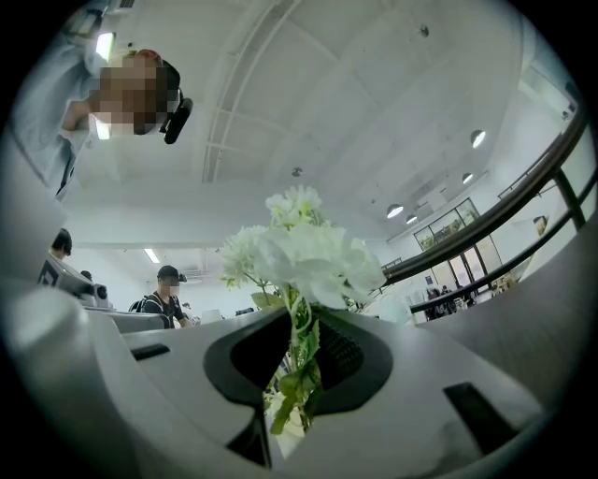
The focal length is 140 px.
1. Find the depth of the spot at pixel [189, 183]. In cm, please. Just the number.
209.8
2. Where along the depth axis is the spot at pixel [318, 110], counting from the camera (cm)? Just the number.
203.3
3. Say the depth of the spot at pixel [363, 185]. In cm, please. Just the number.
411.2
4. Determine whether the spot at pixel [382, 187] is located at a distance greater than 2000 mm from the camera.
Yes.
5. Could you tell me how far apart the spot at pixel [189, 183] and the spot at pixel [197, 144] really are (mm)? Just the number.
770
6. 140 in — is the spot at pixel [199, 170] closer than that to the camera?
Yes.
